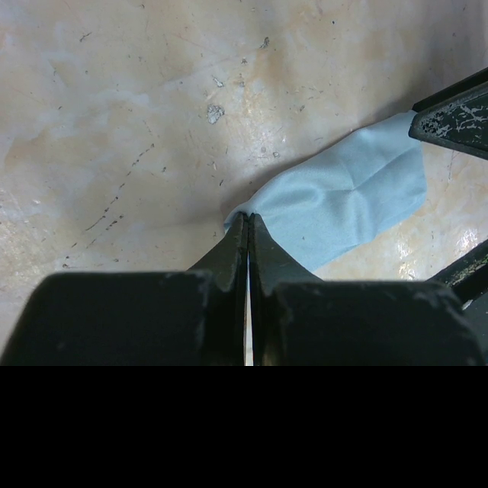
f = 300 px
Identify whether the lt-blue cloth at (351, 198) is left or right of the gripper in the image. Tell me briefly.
Right.
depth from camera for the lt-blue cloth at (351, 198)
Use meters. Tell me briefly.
0.171 m or so.
